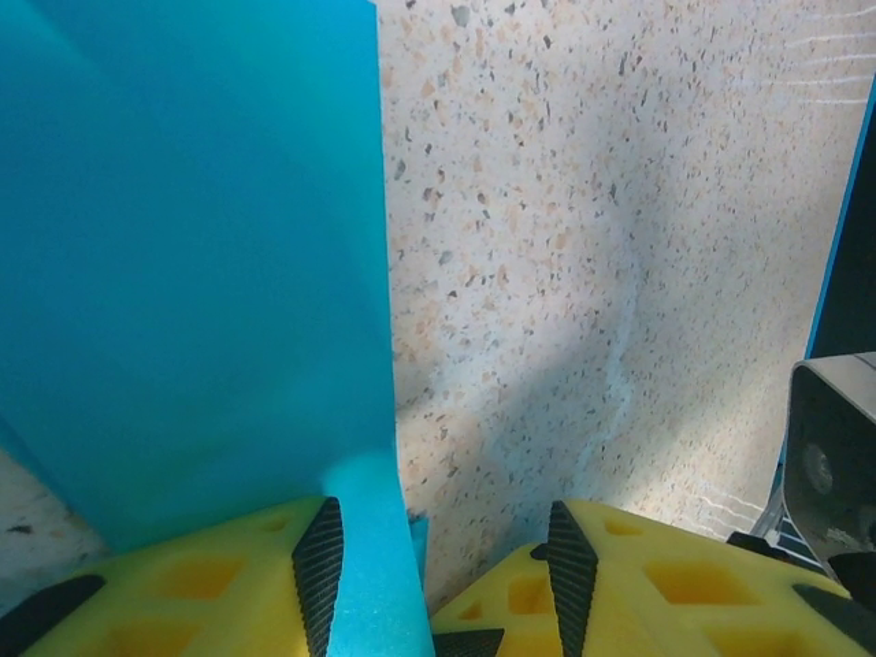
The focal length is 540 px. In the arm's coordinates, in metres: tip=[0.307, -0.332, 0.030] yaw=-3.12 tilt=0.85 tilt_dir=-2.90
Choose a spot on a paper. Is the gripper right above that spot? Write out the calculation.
Paper: pixel (192, 274)
Going straight down, the gripper lands at: (383, 486)
Gap right in the image ≈ -0.030 m
Gap up in the image ≈ 0.047 m
Image right, in the arm's axes = (cos(yaw), sin(yaw)) = (cos(-3.12), sin(-3.12)) = (-1.000, -0.022)
Image up, in the arm's axes = (-sin(yaw), cos(yaw)) = (0.022, -1.000)
Move = gap right * image right + gap up * image up = -0.030 * (-1.000, -0.022) + 0.047 * (0.022, -1.000) = (0.031, -0.046) m
Goal = tip + move = (0.307, -0.332) + (0.031, -0.046) = (0.338, -0.378) m
Length of the move = sqrt(0.031^2 + (-0.046)^2) = 0.055 m
Lined up (within 0.02 m)? 0.055 >= 0.02, so no
